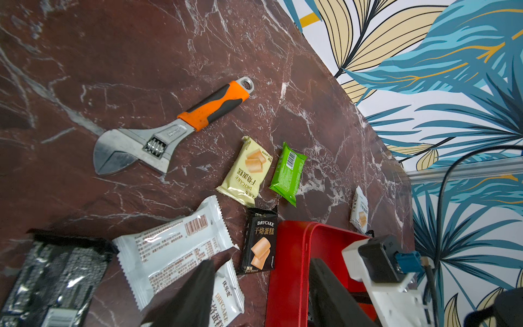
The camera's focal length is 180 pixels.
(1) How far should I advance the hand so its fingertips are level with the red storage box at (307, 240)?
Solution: 9.0 centimetres
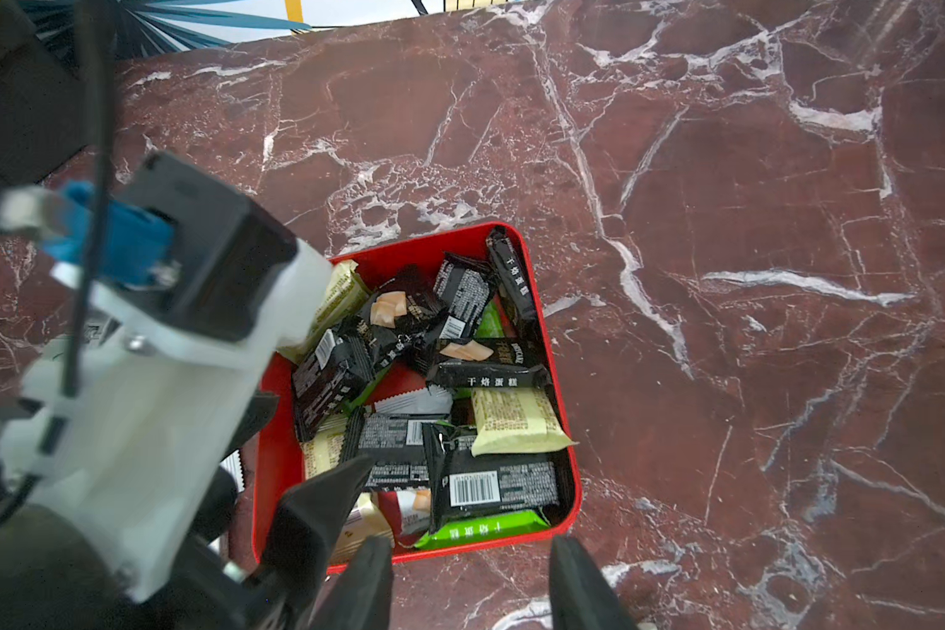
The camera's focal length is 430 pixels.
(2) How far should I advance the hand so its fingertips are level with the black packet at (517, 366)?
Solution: 14.8 centimetres
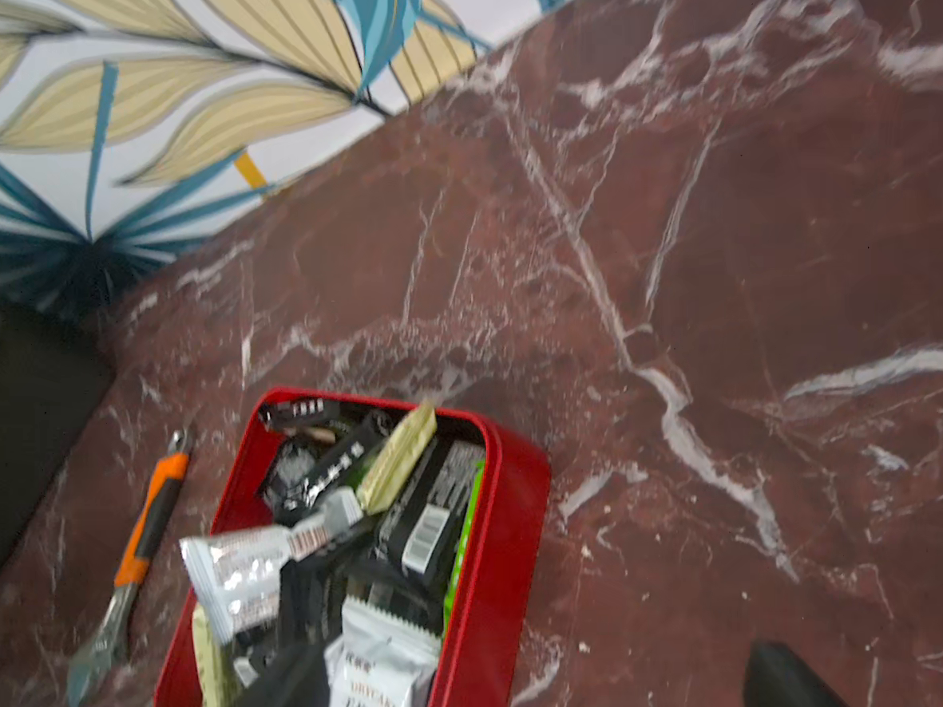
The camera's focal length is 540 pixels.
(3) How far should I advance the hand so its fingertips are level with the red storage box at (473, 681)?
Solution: 9.1 centimetres
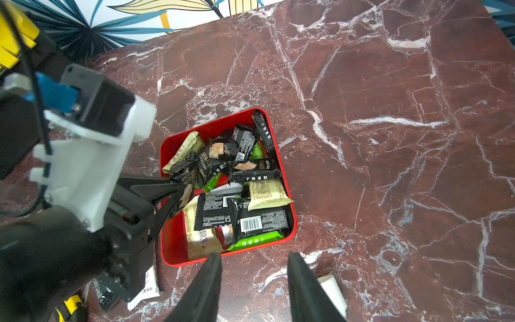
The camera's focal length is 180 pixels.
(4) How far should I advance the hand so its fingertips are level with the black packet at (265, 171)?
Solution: 14.9 centimetres
